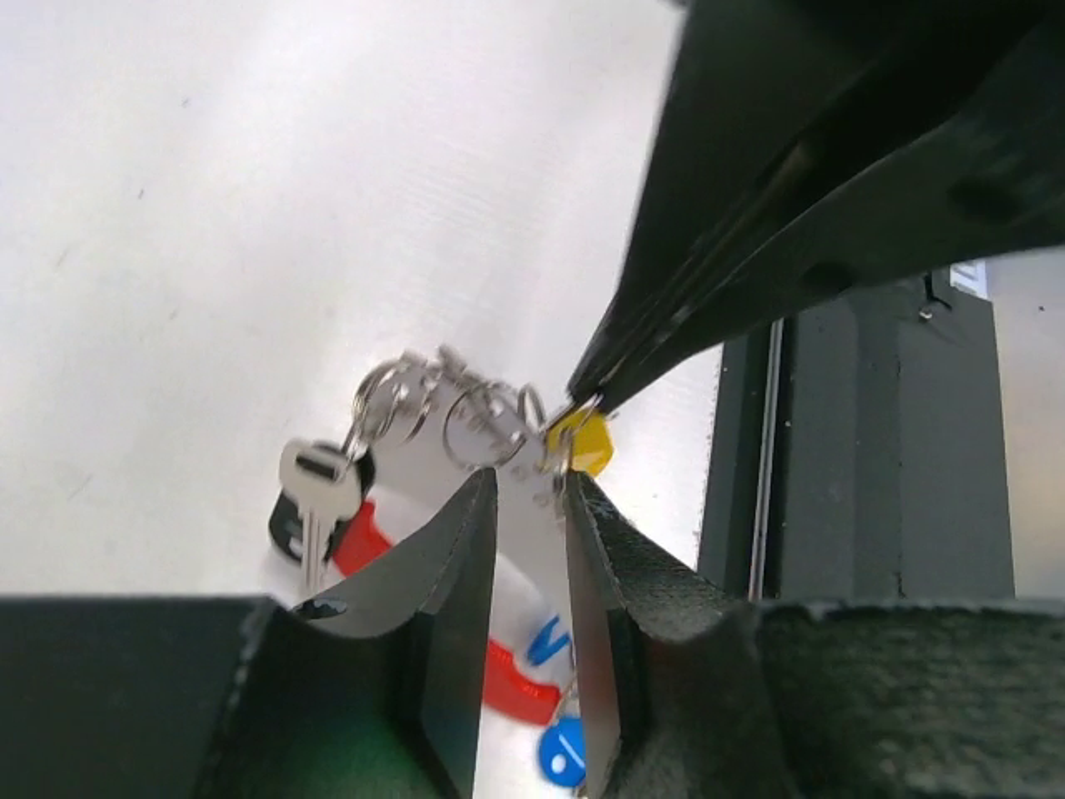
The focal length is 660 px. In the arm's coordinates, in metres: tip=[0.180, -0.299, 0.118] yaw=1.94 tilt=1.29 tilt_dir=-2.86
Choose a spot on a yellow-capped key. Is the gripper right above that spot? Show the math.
Yellow-capped key: at (589, 440)
Spot straight below the gripper: (506, 505)
Error right in the picture: about 0.021 m
Error up in the picture: about 0.018 m
Picture right, in the arm's axes = (cos(yaw), sin(yaw)) = (cos(1.94), sin(1.94)) = (-0.361, 0.933)
Picture up, in the arm's axes = (-sin(yaw), cos(yaw)) = (-0.933, -0.361)
Move = error right * picture right + error up * picture up = 0.021 * (-0.361, 0.933) + 0.018 * (-0.933, -0.361) = (-0.024, 0.013) m
Target = tip + move = (0.180, -0.299) + (-0.024, 0.013) = (0.156, -0.286) m
Length of the move = sqrt((-0.024)^2 + 0.013^2) = 0.027 m
Lined up (within 0.02 m)? 0.027 >= 0.02, so no
